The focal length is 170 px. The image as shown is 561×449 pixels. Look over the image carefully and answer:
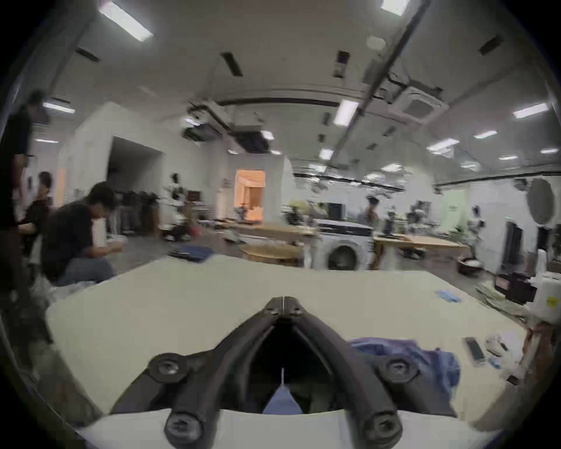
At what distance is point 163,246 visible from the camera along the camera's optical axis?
299.0 centimetres

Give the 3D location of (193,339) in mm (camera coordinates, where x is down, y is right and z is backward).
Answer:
(332, -253, -364)

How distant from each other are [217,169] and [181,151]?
166.5 cm

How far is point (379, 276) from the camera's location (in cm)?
103.8

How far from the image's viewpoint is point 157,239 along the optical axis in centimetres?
339.3

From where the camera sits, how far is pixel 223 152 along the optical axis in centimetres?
585.9

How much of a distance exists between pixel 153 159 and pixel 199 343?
18.995 ft

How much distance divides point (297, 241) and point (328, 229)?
33.5cm

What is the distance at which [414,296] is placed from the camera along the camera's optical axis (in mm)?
694

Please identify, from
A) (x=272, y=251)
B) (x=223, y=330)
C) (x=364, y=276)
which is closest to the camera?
(x=223, y=330)

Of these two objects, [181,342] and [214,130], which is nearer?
[181,342]

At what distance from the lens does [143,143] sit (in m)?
2.982

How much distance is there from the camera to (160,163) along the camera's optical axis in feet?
13.186

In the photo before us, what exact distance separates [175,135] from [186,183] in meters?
1.637

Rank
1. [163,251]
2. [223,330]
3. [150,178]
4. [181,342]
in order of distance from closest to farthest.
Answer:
[181,342]
[223,330]
[163,251]
[150,178]

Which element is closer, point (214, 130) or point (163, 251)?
point (163, 251)

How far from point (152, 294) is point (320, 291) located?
802mm

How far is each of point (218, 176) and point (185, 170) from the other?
1403 millimetres

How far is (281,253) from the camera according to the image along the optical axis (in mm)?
2045

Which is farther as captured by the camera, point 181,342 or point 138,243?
point 138,243

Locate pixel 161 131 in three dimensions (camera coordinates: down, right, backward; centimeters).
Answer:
(-265.3, -338.5, -345.9)

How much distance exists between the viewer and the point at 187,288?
0.643 m

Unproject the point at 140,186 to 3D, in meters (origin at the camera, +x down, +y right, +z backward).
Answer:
(-1.277, -4.571, -4.088)
